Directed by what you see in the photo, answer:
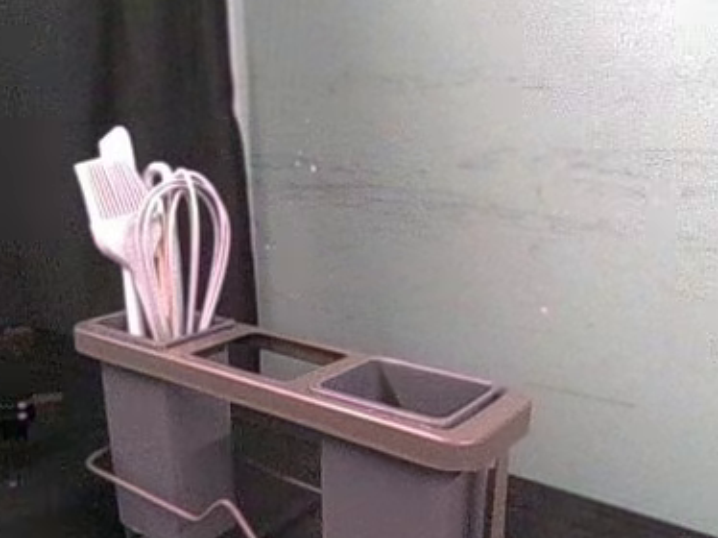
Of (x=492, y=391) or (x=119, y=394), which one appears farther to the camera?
(x=119, y=394)

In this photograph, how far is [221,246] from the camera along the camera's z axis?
37.5 centimetres

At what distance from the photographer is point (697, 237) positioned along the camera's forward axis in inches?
29.06

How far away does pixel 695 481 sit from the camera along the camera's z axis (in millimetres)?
778

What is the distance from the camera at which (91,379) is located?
2.443 feet

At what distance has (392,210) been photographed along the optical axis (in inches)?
36.50

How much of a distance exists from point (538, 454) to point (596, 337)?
161 millimetres

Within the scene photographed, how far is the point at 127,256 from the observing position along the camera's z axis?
1.223 ft

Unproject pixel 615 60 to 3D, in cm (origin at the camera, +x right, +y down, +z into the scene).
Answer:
(24.2, -19.6, 75.3)

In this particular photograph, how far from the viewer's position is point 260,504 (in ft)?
1.730

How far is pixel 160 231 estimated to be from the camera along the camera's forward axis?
37.3 cm

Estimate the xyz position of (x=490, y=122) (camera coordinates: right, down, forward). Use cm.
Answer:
(13.9, -15.5, 83.4)

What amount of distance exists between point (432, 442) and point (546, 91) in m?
0.604

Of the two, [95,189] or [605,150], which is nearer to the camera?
[95,189]

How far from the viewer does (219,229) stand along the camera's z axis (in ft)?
1.233

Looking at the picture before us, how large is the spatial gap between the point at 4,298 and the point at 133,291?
1.922 ft

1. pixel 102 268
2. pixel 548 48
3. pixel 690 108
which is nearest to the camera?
pixel 690 108

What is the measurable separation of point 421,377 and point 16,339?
0.313 metres

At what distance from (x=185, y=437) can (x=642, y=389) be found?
1.865 feet

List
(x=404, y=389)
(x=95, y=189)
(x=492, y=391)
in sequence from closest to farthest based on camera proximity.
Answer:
1. (x=492, y=391)
2. (x=404, y=389)
3. (x=95, y=189)

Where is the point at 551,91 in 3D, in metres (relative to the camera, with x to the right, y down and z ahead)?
(0.192, -0.177, 0.792)

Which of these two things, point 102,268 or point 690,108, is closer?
point 690,108

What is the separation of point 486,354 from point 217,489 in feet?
1.780
